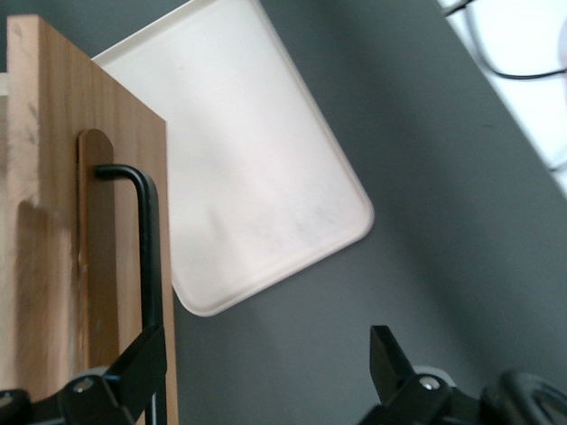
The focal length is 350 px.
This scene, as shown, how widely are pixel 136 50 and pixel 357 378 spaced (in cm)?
52.5

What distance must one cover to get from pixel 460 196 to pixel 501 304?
0.140m

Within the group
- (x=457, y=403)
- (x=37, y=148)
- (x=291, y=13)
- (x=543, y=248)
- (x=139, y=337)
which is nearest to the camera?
(x=457, y=403)

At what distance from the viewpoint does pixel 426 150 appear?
43.3cm

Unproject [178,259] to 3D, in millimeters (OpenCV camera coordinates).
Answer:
(-139, 62, 459)

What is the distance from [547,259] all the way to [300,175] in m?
0.317

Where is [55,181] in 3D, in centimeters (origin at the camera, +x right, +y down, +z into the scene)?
(-10.6, -1.4, 16.1)

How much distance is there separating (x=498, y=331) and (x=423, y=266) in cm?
11.7

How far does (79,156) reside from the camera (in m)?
0.179

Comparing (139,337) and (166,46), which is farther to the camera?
(166,46)

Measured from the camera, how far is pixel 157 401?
0.538ft

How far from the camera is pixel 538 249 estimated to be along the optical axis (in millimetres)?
415

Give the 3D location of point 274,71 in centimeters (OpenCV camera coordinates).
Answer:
(-1.3, -18.5, 45.7)

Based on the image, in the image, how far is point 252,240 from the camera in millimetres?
451

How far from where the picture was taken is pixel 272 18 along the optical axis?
46.0 centimetres

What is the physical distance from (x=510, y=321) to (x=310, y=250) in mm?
256

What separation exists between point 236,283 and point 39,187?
31.9cm

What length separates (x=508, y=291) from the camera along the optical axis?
416 mm

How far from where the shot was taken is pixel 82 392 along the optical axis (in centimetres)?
9.3

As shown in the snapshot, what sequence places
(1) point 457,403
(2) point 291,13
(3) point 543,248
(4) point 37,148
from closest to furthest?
(1) point 457,403
(4) point 37,148
(3) point 543,248
(2) point 291,13

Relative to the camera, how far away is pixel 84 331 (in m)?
0.160

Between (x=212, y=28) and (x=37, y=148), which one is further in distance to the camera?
(x=212, y=28)

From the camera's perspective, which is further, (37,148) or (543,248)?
(543,248)
